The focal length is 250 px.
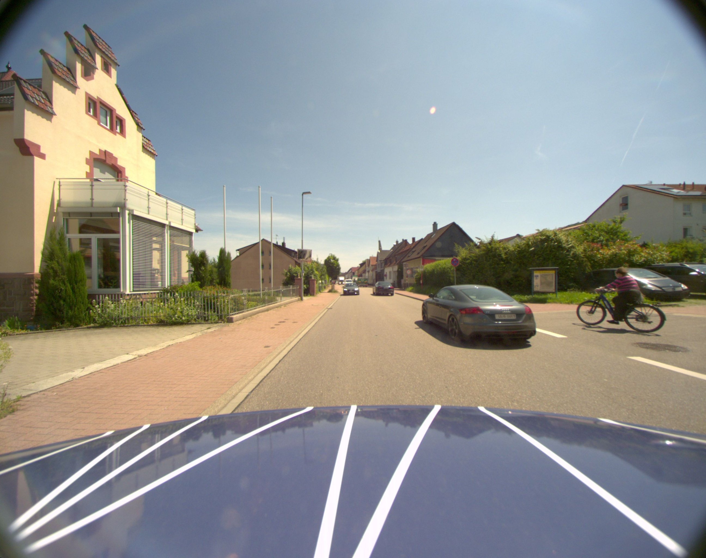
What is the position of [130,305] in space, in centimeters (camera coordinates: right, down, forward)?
(-827, 88, 917)

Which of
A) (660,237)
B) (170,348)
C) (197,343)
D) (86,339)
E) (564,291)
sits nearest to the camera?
(170,348)

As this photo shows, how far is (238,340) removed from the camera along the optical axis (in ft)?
22.7

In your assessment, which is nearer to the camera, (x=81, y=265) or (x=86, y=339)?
(x=86, y=339)

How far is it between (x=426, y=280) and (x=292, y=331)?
857 inches

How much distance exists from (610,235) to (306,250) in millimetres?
24153

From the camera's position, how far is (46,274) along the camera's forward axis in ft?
28.6

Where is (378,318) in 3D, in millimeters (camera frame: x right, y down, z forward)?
(1036, 1580, 10570)

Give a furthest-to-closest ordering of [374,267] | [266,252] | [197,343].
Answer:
[374,267], [266,252], [197,343]

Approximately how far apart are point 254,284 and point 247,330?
4568cm

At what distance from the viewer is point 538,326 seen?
14.4ft

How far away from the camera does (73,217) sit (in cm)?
974

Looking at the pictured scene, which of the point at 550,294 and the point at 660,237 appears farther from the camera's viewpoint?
the point at 660,237

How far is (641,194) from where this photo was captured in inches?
1276

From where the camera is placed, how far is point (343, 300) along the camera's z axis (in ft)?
67.3

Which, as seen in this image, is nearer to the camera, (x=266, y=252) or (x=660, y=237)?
(x=660, y=237)

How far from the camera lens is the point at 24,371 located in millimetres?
4670

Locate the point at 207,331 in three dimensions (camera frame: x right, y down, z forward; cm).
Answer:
(-477, 161, 806)

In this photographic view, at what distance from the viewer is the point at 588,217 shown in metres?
39.4

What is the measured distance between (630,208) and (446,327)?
4586cm

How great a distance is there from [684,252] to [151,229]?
30.1 meters

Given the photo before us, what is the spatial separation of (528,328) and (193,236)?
15818mm

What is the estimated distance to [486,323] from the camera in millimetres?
4792
